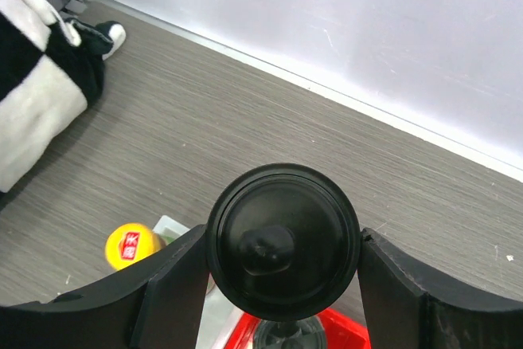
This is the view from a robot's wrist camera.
Input: Set the gripper width for the round black lid at [282, 226]: how wide is it?
[A] 20.5 cm [B] 3.1 cm [C] 10.9 cm [D] 5.8 cm
Output: D
Input: What's the depth of the round black lid at [282, 226] in this frame?
[A] 23.8 cm [B] 12.4 cm [C] 46.0 cm
Output: B
